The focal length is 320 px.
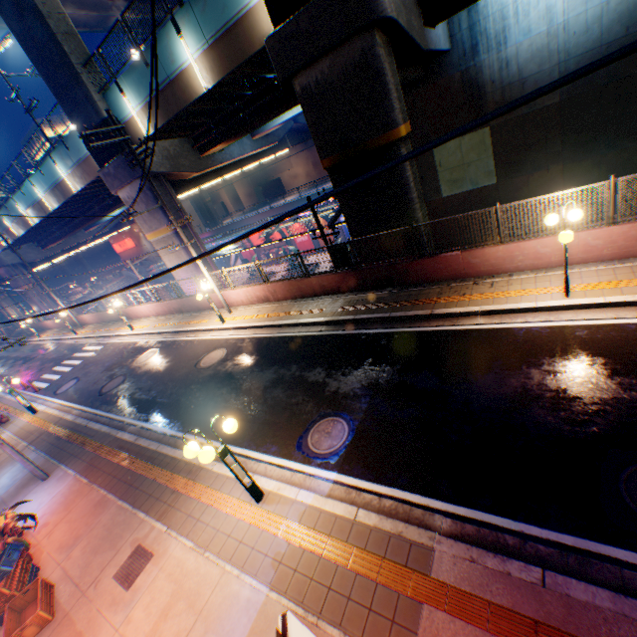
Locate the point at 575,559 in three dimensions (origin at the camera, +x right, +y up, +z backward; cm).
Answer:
(347, -326, -430)

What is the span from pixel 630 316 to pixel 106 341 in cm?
2774

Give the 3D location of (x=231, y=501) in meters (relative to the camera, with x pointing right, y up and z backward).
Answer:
(-1.92, -4.02, -7.02)

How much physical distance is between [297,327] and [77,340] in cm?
2438

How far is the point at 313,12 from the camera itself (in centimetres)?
974

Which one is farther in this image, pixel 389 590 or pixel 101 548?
pixel 101 548

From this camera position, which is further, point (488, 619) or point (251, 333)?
point (251, 333)

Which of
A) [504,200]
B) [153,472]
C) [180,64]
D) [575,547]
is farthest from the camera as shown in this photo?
[504,200]

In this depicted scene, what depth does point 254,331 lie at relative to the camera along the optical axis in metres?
14.6

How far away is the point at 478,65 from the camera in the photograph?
15.9 meters

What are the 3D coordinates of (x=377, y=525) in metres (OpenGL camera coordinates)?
(1.01, -3.53, -5.44)

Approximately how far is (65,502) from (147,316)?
634 inches

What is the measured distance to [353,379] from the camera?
30.0 ft

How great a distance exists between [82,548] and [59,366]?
65.5ft

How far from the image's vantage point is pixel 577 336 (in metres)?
7.36

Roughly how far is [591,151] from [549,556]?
19286 millimetres

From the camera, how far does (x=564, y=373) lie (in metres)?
6.70

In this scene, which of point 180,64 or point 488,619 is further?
point 180,64

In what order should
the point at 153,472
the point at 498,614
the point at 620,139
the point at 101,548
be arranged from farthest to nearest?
the point at 620,139, the point at 153,472, the point at 101,548, the point at 498,614

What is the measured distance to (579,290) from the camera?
27.3 ft

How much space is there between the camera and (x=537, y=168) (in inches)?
675

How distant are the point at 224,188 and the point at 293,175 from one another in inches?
715

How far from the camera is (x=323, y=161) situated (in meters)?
12.4
